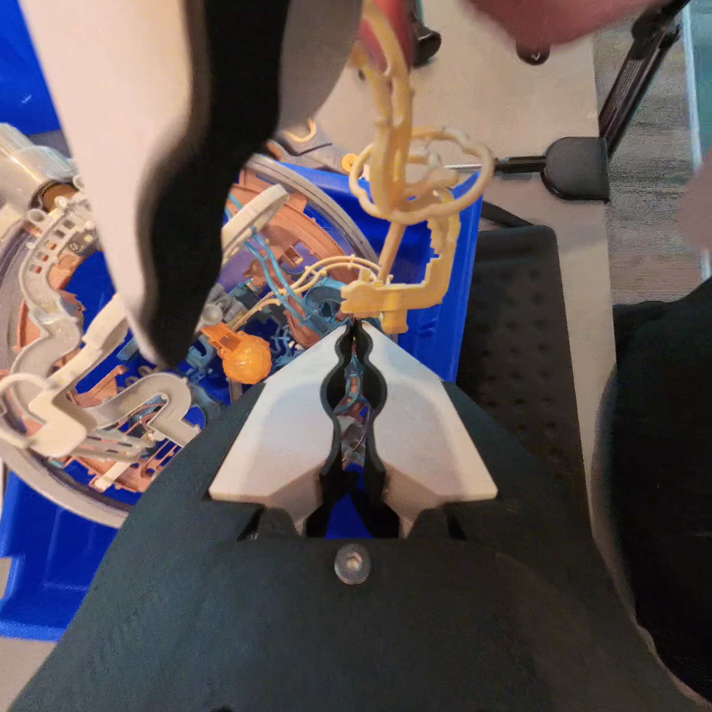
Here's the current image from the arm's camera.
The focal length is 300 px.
1. From where the camera is, is the surface at (515, 276) the more distant one compared to the round grey maze assembly near (50, 346)? Reply YES or NO.
YES
2. what is distance of the orange ball near (246, 356) to the camera
151 mm
3. The blue bin near (435, 346) is it farther from camera than the black perforated mat near (520, 327)? Reply YES or NO.
NO
4. need distance the round grey maze assembly near (50, 346) to the orange ball near (246, 356)
70 mm
5. What is the true 3D distance from the surface at (447, 185) to the surface at (672, 382)?
242 mm
6. How far does the surface at (433, 18) lie from the point of view of this shot?
283 mm
